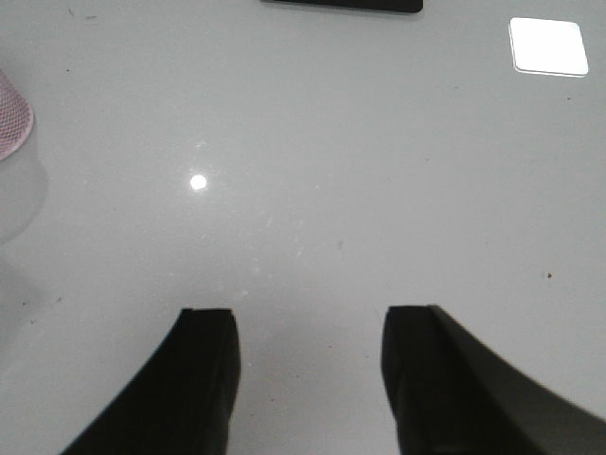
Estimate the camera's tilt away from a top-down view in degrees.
26
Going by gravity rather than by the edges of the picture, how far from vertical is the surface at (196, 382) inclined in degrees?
46
